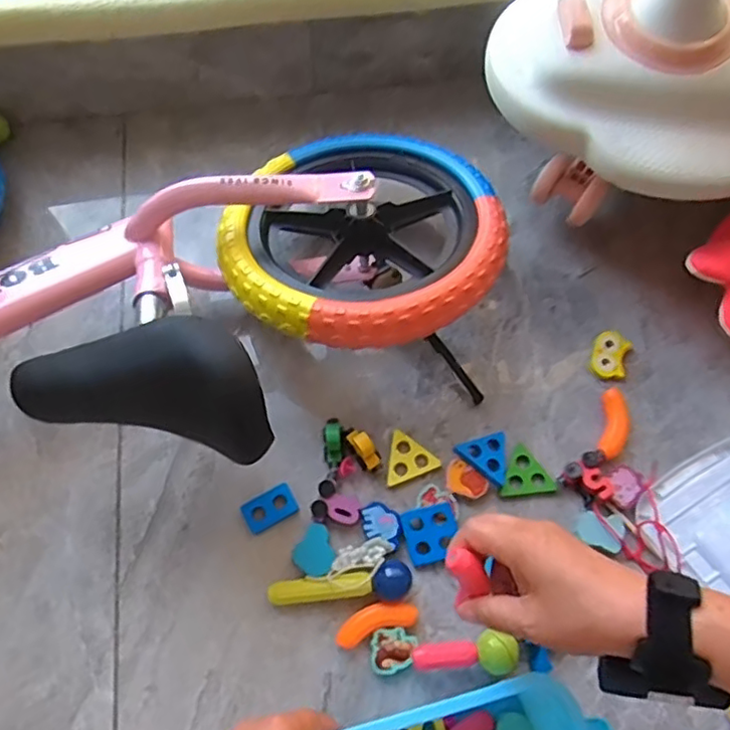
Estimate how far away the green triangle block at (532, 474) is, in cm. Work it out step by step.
Edge pixels: (499, 489), (558, 489)
Physical span ≈ 5.3 cm
Span in pixels = 558 - 499 = 59 px
Focal length ≈ 620 px
Distance = focal length * physical span / span in pixels = 620 * 5.3 / 59 = 55.7 cm
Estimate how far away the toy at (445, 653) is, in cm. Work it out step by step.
Edge pixels: (412, 658), (478, 653)
Physical span ≈ 5.4 cm
Span in pixels = sqrt((478 - 412)^2 + (658 - 653)^2) = 66 px
Distance = focal length * physical span / span in pixels = 620 * 5.4 / 66 = 50.7 cm
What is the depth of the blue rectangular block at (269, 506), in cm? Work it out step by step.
Edge pixels: (245, 522), (294, 495)
Physical span ≈ 5.0 cm
Span in pixels = sqrt((294 - 245)^2 + (522 - 495)^2) = 56 px
Distance = focal length * physical span / span in pixels = 620 * 5.0 / 56 = 55.4 cm
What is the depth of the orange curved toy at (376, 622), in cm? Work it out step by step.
Edge pixels: (335, 638), (417, 608)
Physical span ≈ 7.3 cm
Span in pixels = sqrt((417 - 335)^2 + (638 - 608)^2) = 87 px
Distance = focal length * physical span / span in pixels = 620 * 7.3 / 87 = 52.0 cm
